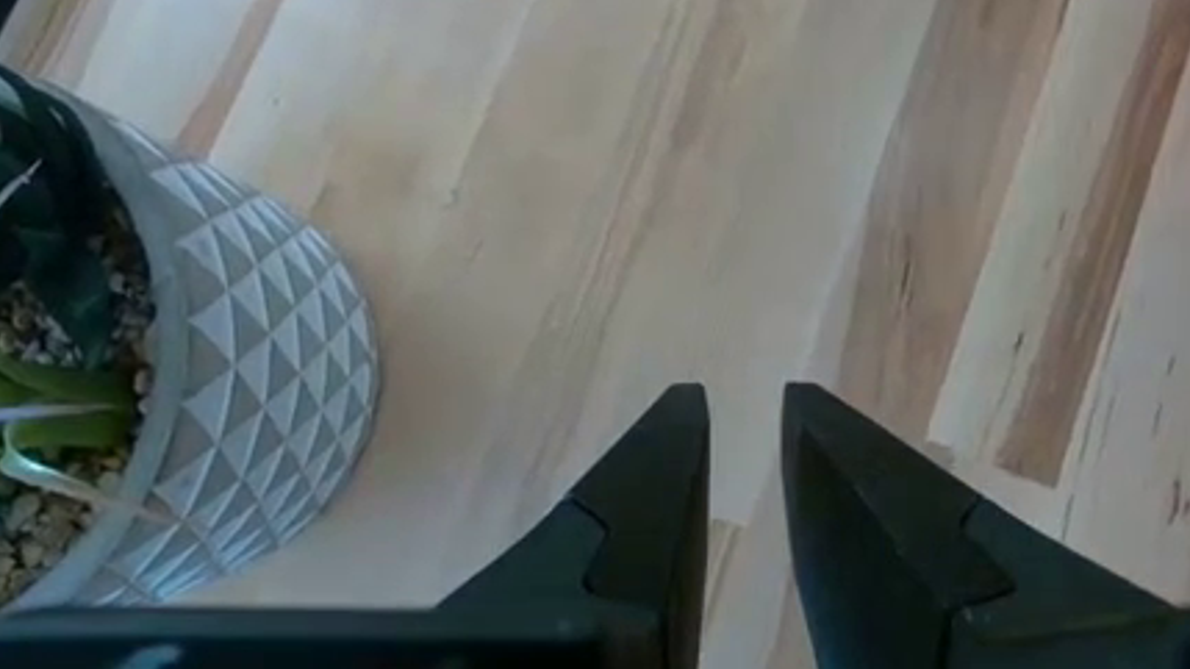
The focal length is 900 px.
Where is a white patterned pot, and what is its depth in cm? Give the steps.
Pixel: (259, 342)
Endpoints: (186, 586), (224, 177)
Apparent size = √((224 - 186)² + (586 - 177)²) = 411 px
Physical size ≈ 10.3 cm
Distance = focal length × physical size / apparent size = 900 × 10.3 / 411 = 22.6 cm
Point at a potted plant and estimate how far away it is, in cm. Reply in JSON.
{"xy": [81, 370], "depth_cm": 17.5}
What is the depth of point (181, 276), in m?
0.186
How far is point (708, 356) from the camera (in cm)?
30.1
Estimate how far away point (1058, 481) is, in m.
0.290
